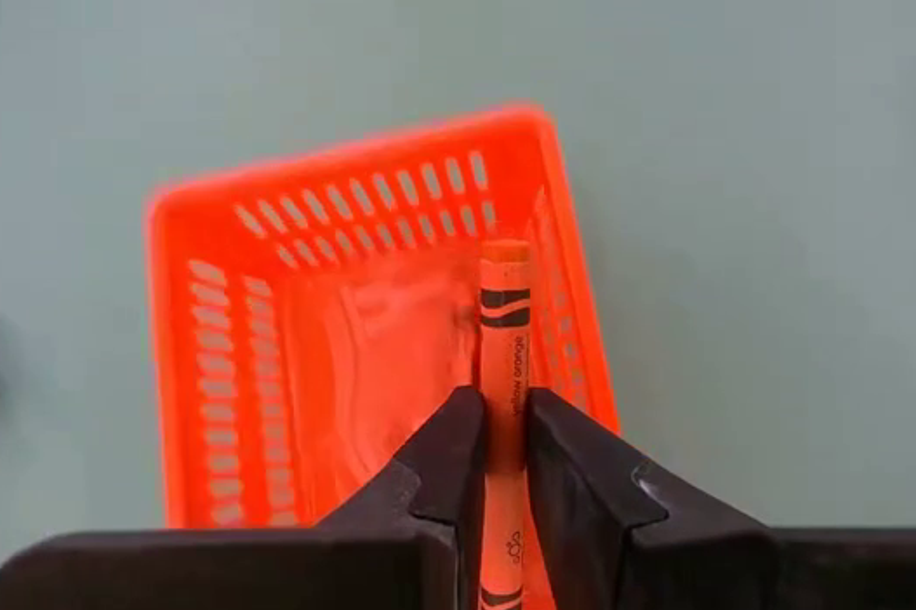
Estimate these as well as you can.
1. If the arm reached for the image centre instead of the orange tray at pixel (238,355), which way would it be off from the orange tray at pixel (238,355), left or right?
right
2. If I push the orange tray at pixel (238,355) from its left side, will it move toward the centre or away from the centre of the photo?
toward the centre
